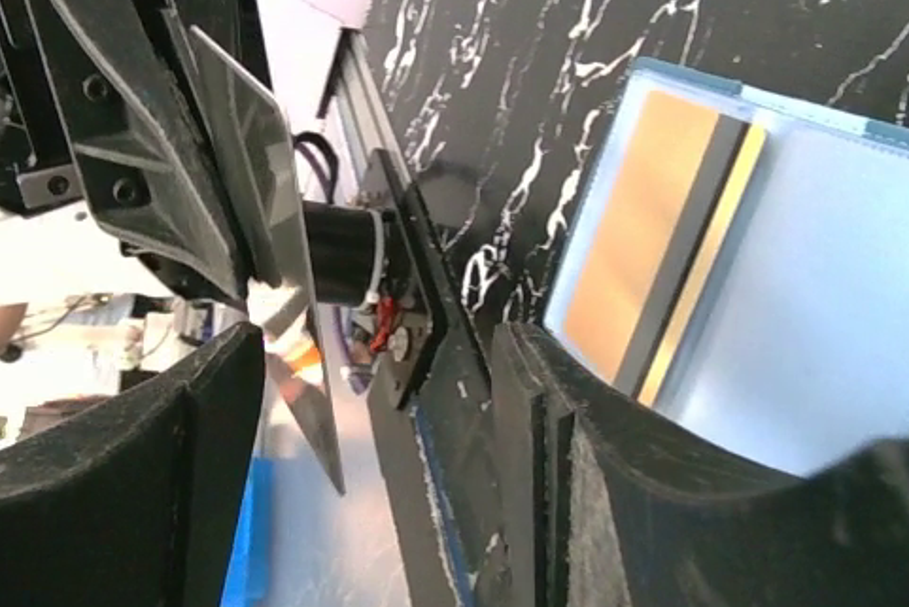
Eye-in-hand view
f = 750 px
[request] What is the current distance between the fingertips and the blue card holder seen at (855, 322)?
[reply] roughly 3.9 in
